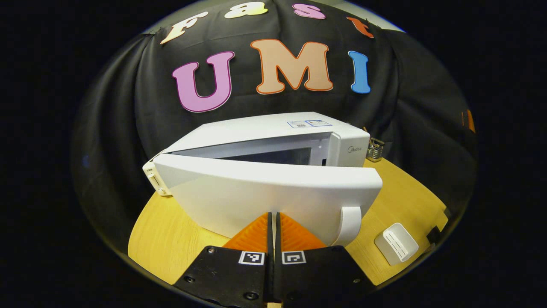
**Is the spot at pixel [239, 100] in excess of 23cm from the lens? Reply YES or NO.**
YES

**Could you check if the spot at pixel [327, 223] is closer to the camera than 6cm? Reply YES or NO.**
NO

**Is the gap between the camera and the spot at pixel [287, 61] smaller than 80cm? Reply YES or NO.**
YES

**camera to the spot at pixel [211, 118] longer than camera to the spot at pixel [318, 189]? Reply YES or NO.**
YES

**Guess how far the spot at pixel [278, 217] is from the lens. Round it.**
13cm from the camera.

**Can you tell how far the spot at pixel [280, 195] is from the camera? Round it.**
Somewhere near 13cm.

